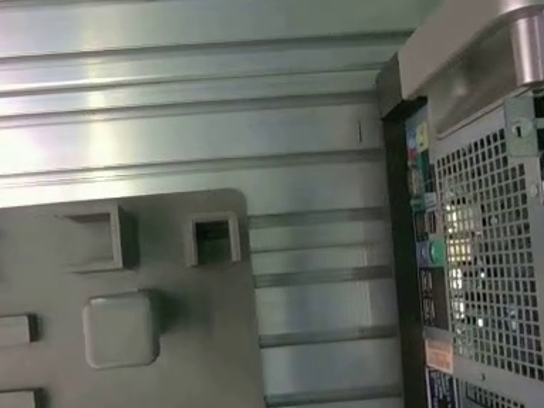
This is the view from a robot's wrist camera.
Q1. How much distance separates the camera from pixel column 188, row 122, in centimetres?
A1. 37.9

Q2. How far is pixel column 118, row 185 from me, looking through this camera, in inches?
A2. 14.5

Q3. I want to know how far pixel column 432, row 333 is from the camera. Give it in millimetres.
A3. 349

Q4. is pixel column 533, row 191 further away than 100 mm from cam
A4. Yep.

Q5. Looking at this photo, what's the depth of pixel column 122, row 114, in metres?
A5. 0.374

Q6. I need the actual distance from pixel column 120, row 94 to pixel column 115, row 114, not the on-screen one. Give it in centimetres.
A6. 1.4

